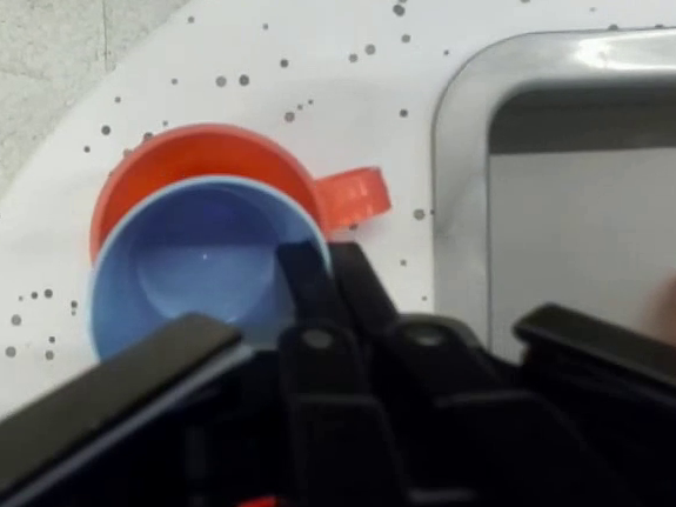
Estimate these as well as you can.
Q: Say the depth of the orange cup at x=196, y=148.
A: about 0.207 metres
Q: Say the depth of the point at x=294, y=342.
A: about 0.129 metres
Q: Say the depth of the point at x=207, y=357.
A: about 0.118 metres
Q: Say the depth of the point at x=302, y=252.
A: about 0.165 metres
Q: Say the depth of the point at x=472, y=382.
A: about 0.119 metres
